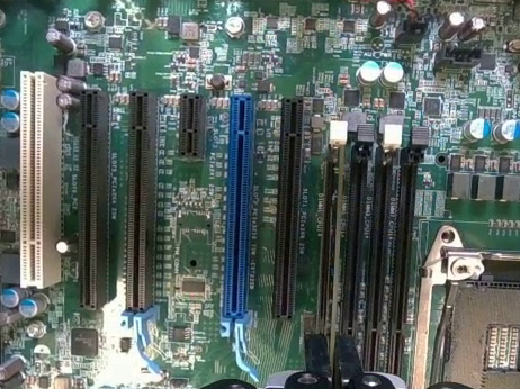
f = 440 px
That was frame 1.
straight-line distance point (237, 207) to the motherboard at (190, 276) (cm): 3.7
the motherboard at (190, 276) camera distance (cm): 18.9
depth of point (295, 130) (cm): 17.7
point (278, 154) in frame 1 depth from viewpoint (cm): 18.3
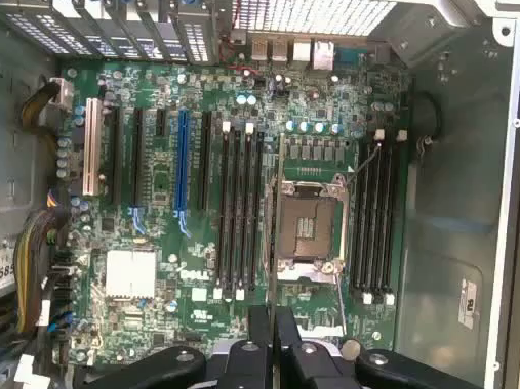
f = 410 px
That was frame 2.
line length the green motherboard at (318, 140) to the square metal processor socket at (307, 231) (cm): 8.4
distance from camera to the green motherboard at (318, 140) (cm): 37.2
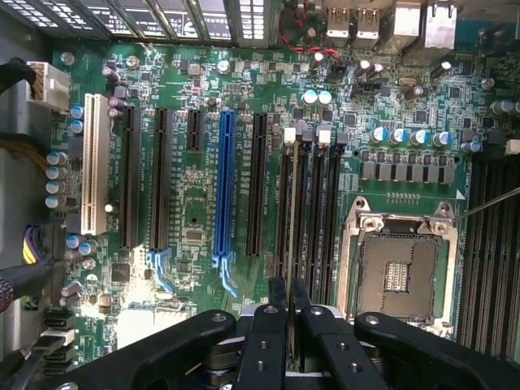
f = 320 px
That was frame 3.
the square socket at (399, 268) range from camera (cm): 20.8
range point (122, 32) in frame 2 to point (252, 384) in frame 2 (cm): 28.2
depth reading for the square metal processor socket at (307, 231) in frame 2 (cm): 37.3
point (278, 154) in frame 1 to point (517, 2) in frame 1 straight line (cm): 11.2
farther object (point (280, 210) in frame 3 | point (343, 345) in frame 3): point (280, 210) in frame 3
